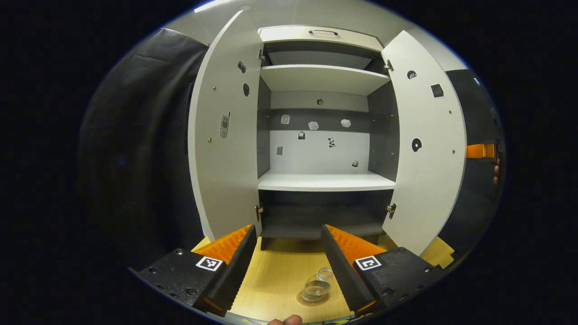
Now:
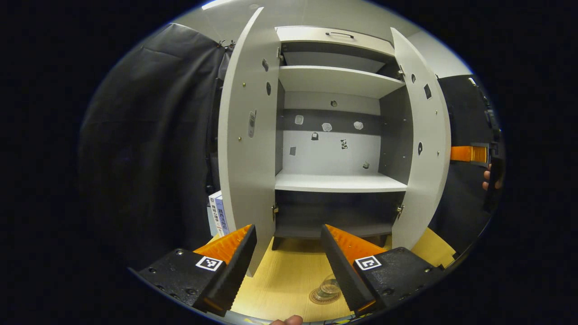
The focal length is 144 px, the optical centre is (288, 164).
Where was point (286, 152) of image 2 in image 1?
[273, 152]
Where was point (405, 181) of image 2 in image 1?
[394, 179]
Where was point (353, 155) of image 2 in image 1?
[342, 153]
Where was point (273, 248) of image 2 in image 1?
[262, 248]
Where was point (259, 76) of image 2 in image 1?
[235, 77]
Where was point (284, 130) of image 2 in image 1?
[271, 130]
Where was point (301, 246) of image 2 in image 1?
[290, 246]
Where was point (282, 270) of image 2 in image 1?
[270, 270]
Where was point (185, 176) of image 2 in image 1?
[176, 178]
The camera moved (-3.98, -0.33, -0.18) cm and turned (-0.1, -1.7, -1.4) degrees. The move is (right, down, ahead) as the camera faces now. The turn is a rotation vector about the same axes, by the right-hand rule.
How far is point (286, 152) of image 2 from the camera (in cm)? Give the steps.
In image 1: (273, 152)
Lens distortion: small
With the camera's turn undone = (273, 152) rotated by (0.1, 1.7, 1.4) degrees = (278, 151)
Disparity in x = 278 − 286 = -8 px, too small to triangulate
Depth ≈ 67.5 cm
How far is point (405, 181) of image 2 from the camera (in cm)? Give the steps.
In image 1: (394, 179)
Lens distortion: too large to triangulate
Depth ≈ 38.0 cm
